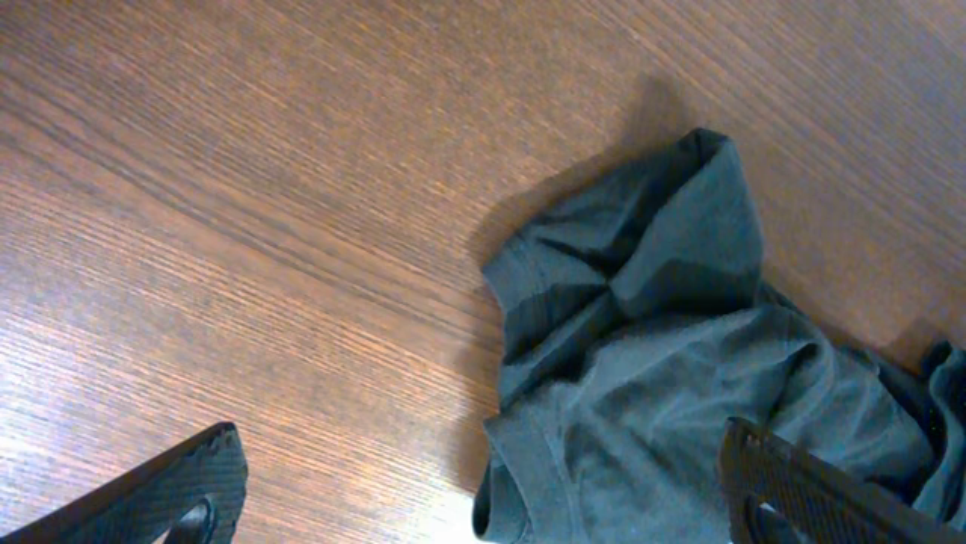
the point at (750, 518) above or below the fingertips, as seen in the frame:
below
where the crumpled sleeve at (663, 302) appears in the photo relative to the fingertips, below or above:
above
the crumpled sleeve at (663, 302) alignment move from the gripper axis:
9 centimeters to the right; 5 centimeters down
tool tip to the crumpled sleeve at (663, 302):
18 centimeters
